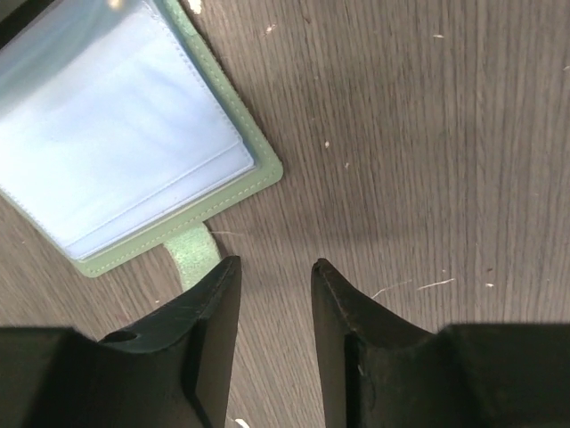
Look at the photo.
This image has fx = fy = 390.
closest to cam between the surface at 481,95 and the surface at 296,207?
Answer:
the surface at 481,95
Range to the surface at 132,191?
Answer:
around 0.146 meters
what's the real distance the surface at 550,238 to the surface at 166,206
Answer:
around 0.161 meters
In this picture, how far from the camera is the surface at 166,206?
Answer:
around 0.149 meters
